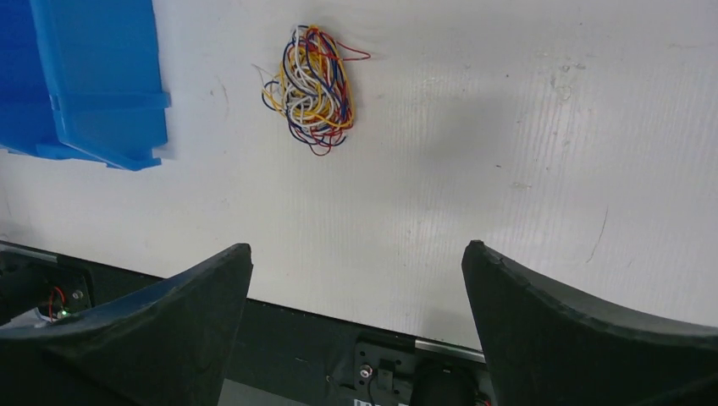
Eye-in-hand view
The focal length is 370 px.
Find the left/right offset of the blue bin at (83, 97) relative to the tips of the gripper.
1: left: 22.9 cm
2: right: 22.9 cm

1: left: 22.9 cm

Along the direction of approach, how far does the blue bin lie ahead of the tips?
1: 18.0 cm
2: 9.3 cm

1: 18.0 cm

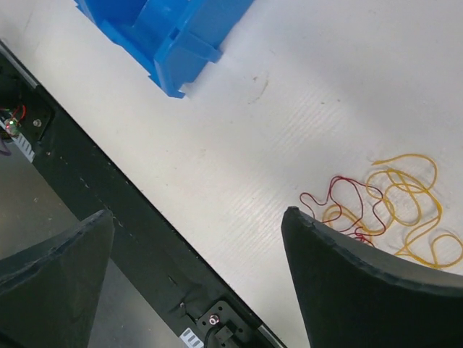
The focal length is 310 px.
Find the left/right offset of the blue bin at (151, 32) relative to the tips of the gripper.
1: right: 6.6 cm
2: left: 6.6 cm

2: left: 6.6 cm

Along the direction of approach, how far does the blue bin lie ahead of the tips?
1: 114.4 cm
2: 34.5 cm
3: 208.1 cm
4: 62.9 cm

2: 34.5 cm

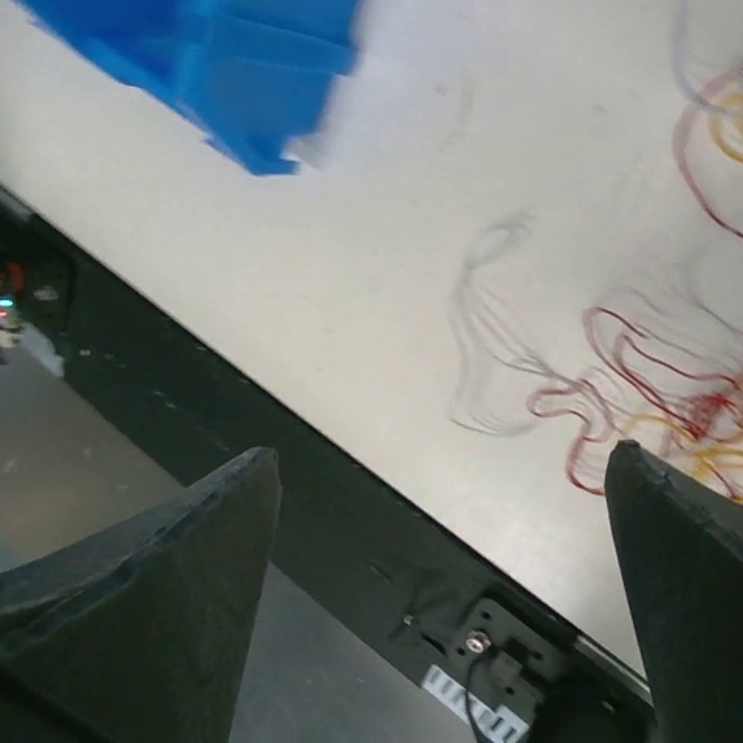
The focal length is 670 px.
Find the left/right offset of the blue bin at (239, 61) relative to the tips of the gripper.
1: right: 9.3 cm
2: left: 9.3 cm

2: left: 9.3 cm

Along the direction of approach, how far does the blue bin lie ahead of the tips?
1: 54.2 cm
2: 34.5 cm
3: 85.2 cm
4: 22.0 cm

4: 22.0 cm

